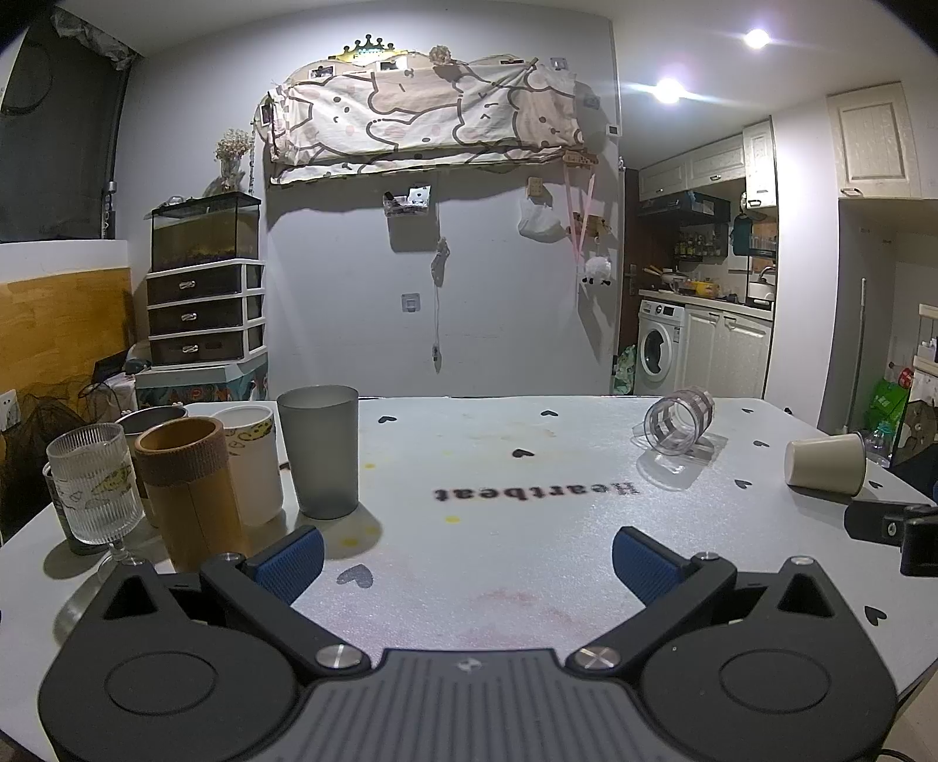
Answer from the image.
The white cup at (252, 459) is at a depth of 332 millimeters.
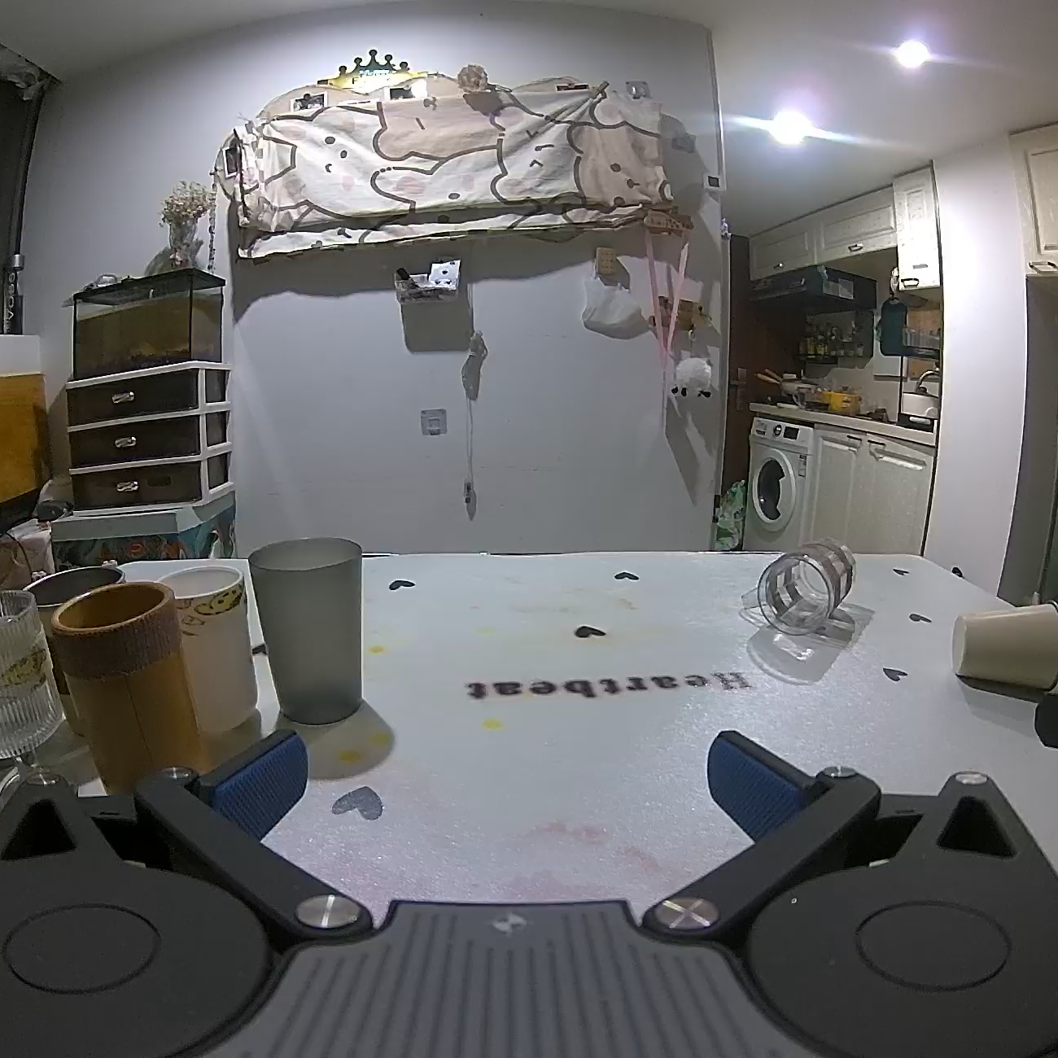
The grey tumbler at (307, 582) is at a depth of 346 millimeters.
